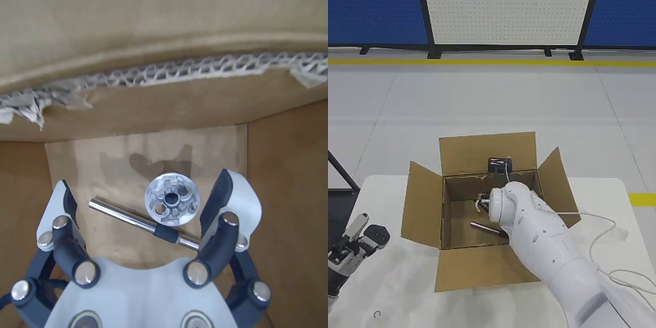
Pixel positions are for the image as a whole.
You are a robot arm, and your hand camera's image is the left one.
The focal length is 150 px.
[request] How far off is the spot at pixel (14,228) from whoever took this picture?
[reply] Looks like 15.4 cm.
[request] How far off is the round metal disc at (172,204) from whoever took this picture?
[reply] Looks like 16.7 cm.
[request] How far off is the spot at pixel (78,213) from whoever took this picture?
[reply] Looks like 22.0 cm.
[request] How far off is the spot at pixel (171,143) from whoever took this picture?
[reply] Looks like 20.2 cm.
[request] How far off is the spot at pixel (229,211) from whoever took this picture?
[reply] Looks like 7.8 cm.
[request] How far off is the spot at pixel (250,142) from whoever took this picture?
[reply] Looks like 19.7 cm.
